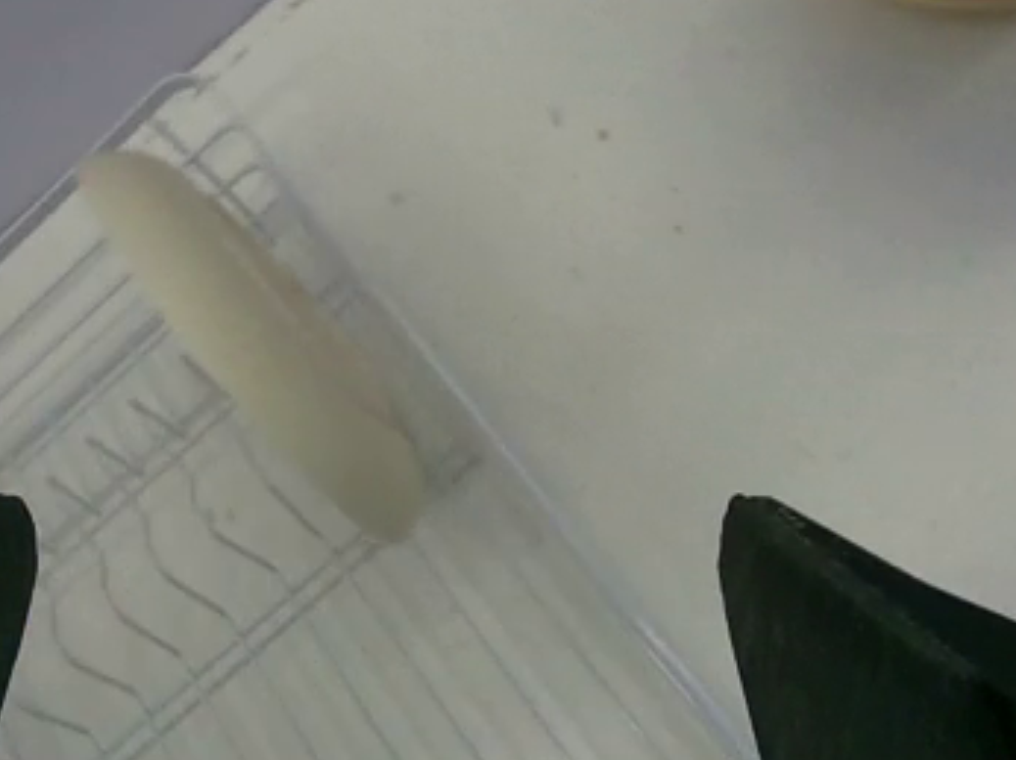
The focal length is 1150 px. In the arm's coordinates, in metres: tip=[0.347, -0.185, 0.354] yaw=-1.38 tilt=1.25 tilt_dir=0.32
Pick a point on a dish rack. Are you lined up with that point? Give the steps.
Dish rack: pixel (207, 702)
Where the gripper would land, going straight down: (721, 705)
Gap right in the image ≈ -0.238 m
Gap up in the image ≈ 0.009 m
Image right, in the arm's axes = (cos(yaw), sin(yaw)) = (cos(-1.38), sin(-1.38)) = (0.190, -0.982)
Image up, in the arm's axes = (-sin(yaw), cos(yaw)) = (0.982, 0.190)
Move = gap right × image right + gap up × image up = -0.238 × (0.190, -0.982) + 0.009 × (0.982, 0.190) = (-0.036, 0.235) m
New position = tip + move = (0.347, -0.185) + (-0.036, 0.235) = (0.311, 0.050) m
Distance to move = √((-0.036)² + 0.235²) = 0.238 m
Lined up (within 0.02 m)? 0.238 ≥ 0.02, so no
